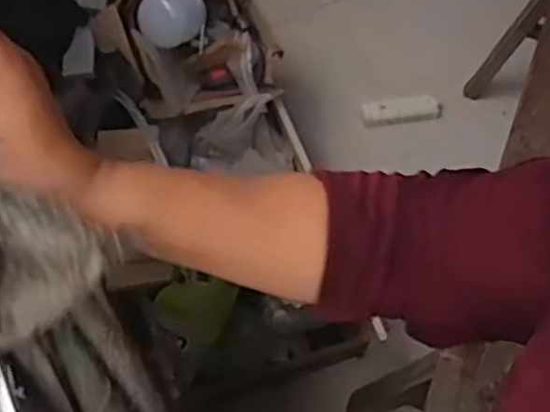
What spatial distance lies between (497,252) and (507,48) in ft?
4.57

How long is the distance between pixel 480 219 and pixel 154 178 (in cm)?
16.8

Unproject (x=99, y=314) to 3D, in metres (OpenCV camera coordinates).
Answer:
(-0.095, 0.059, 0.410)

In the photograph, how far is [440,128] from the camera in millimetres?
1687

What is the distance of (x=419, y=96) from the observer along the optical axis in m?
1.70

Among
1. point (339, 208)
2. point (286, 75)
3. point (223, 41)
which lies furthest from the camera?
point (286, 75)

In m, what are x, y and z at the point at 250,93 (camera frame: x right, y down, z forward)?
(-0.042, -0.203, 1.319)

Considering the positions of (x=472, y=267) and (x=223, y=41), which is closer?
(x=472, y=267)

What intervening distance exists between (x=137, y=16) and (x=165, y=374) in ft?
1.94

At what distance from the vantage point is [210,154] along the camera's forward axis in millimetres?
1284

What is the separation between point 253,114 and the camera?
128.9 cm

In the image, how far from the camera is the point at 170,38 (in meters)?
1.30

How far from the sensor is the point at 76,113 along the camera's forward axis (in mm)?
1289

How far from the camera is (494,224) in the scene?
1.152ft

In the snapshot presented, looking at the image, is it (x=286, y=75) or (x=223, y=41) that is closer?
(x=223, y=41)

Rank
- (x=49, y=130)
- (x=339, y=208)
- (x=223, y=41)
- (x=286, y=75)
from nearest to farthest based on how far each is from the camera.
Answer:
(x=49, y=130)
(x=339, y=208)
(x=223, y=41)
(x=286, y=75)

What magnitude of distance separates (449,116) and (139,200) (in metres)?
1.42

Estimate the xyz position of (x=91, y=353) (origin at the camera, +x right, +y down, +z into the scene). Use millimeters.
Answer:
(-99, 80, 407)

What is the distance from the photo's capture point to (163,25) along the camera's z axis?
4.219 ft

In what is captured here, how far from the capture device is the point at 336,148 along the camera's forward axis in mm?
1684

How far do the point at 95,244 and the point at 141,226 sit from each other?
0.113 ft

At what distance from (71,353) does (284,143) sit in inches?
39.68

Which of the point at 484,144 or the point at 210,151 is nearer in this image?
the point at 210,151
